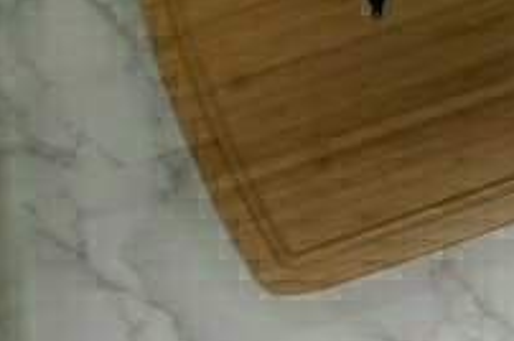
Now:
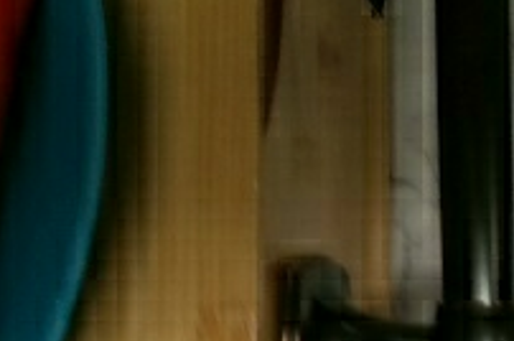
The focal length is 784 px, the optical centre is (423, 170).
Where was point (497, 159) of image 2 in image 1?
out of view
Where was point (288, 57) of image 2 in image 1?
out of view
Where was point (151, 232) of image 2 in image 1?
out of view
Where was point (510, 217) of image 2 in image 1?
out of view
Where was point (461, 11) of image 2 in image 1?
out of view
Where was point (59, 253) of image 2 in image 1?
out of view
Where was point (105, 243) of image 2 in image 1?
out of view
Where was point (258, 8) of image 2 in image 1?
out of view
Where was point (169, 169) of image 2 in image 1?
out of view
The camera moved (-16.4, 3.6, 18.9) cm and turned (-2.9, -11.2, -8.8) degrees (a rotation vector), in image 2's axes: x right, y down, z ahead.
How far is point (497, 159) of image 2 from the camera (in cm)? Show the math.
In image 1: out of view, so can't triangulate
Depth ≈ 21.2 cm
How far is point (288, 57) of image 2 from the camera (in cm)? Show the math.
In image 1: out of view, so can't triangulate
Depth ≈ 21.7 cm
